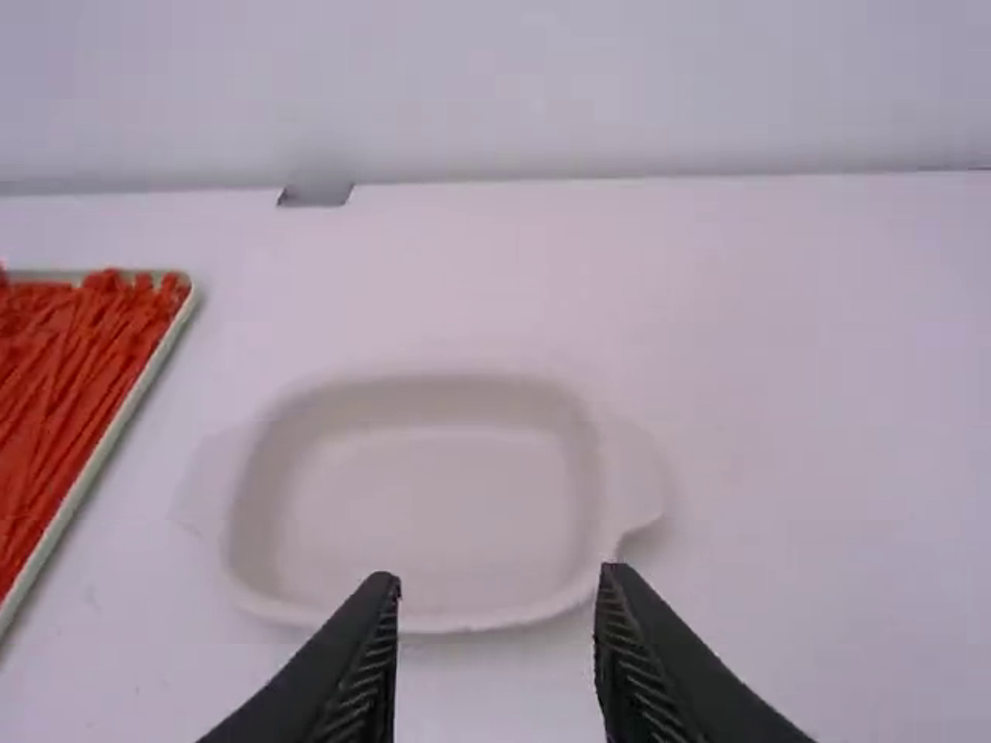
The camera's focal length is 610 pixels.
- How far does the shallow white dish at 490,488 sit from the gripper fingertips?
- Approx. 9.4 inches.
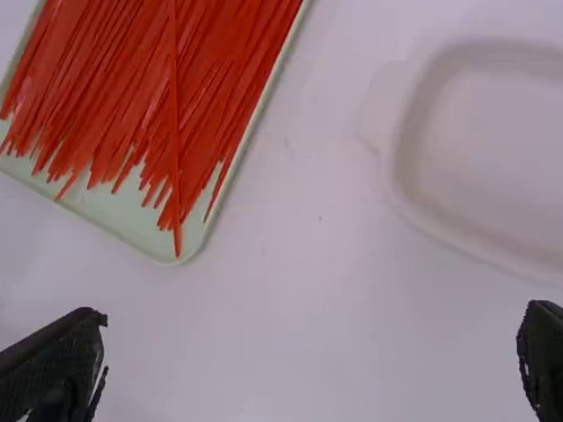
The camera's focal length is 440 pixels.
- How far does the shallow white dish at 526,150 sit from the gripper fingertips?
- Approx. 10.3 inches.
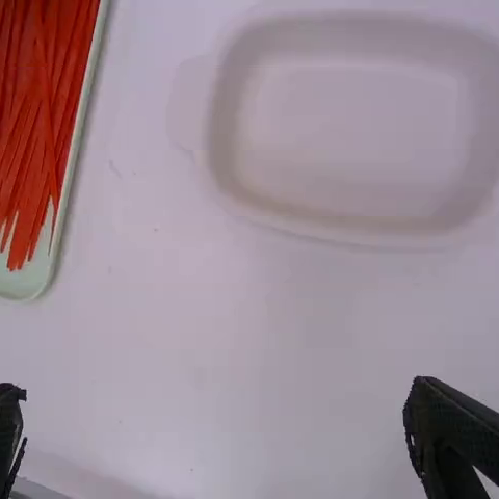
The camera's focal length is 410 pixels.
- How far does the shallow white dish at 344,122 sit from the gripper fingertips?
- Approx. 9.9 inches.
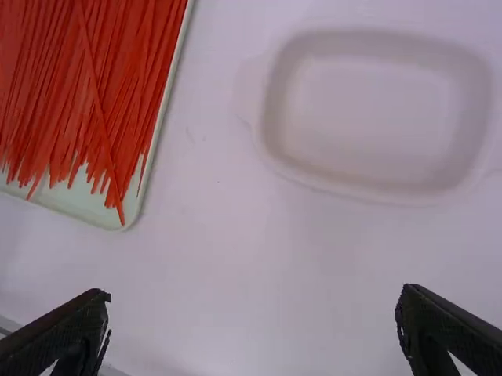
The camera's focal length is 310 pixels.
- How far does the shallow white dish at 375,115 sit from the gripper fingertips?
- Approx. 9.9 inches.
